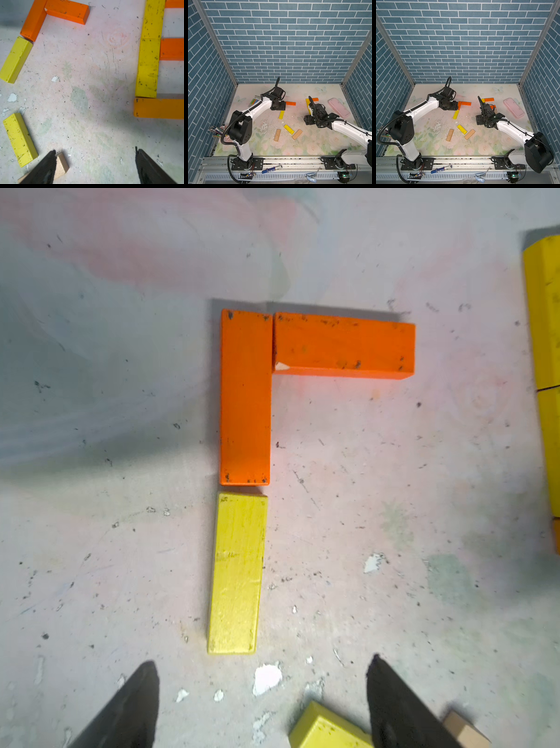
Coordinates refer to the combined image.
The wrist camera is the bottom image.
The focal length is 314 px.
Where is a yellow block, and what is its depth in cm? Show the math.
Pixel: (237, 574)
Edges: (231, 654), (243, 493)
Size in the image = sqrt((243 - 231)^2 + (654 - 493)^2) = 161 px
True size ≈ 8.8 cm
Depth = focal length * true size / size in the image = 314 * 8.8 / 161 = 17.2 cm
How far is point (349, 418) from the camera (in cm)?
20.0
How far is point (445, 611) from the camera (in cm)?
22.6
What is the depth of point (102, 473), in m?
0.175
